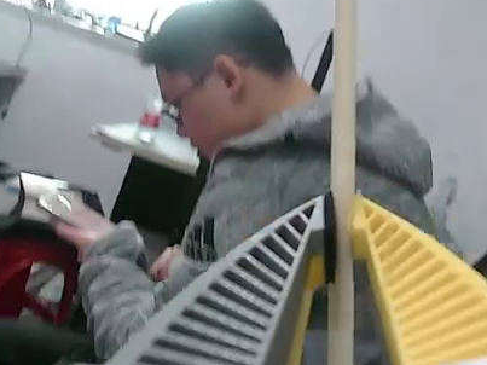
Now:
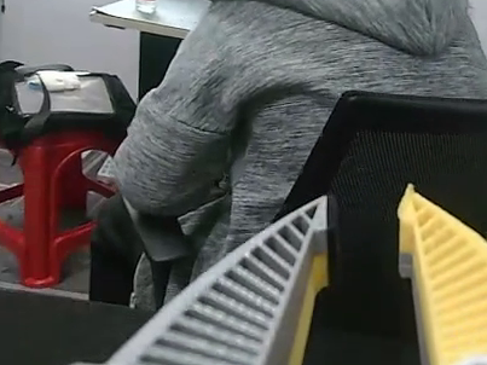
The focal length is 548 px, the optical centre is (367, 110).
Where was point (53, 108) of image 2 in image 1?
[24, 214]
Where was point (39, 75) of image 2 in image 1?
[21, 178]
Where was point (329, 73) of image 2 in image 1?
hidden
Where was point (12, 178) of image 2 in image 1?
out of view
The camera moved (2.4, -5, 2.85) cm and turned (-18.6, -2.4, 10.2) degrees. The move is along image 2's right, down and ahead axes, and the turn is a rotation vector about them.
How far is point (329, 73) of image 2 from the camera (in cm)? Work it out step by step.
In image 1: hidden, so can't triangulate
Depth ≈ 59.1 cm
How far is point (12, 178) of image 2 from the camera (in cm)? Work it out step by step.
In image 1: out of view, so can't triangulate
Depth ≈ 160.1 cm
